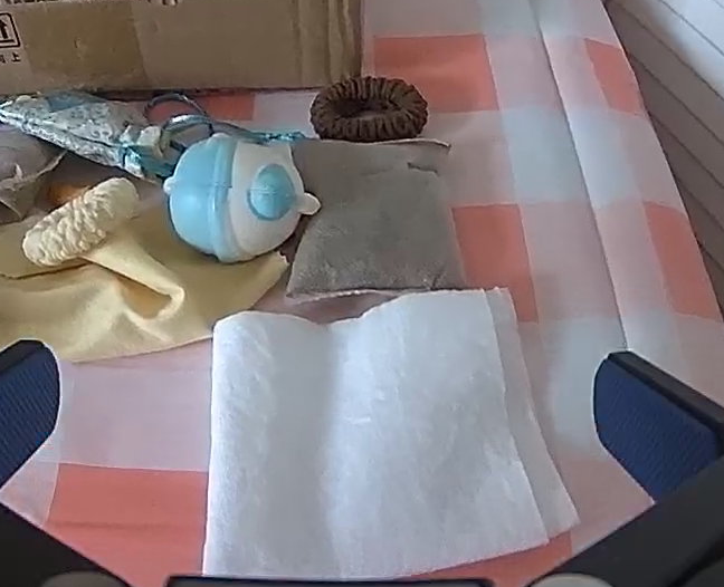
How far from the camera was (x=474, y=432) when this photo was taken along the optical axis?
0.877 feet

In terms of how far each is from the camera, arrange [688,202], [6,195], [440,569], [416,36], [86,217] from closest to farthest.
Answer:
1. [440,569]
2. [86,217]
3. [6,195]
4. [416,36]
5. [688,202]

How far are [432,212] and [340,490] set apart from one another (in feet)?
0.38

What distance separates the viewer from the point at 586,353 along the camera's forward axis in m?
0.29

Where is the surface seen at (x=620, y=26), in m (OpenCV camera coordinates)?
(0.169, -0.168, 0.498)

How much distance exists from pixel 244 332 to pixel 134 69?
0.479 ft

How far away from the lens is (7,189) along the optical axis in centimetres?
31.1

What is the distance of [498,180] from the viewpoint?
343 mm

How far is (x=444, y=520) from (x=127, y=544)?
0.10 m

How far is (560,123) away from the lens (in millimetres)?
366

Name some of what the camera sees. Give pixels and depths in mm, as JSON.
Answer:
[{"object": "yellow cloth", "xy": [68, 301], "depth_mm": 292}, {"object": "brown scrunchie", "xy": [370, 108], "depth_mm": 365}, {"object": "white tissue", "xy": [370, 446], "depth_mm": 265}, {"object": "blue round toy", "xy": [236, 195], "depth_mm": 290}, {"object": "empty cardboard box", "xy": [135, 0], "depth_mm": 326}]

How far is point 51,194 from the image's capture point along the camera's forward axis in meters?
0.33

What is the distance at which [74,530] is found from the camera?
255mm

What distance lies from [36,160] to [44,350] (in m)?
0.22

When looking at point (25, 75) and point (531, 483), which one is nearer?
point (531, 483)

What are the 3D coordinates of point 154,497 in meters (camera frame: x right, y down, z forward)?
(-0.067, 0.069, 0.264)

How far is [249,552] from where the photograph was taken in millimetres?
245

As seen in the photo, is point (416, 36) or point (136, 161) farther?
point (416, 36)
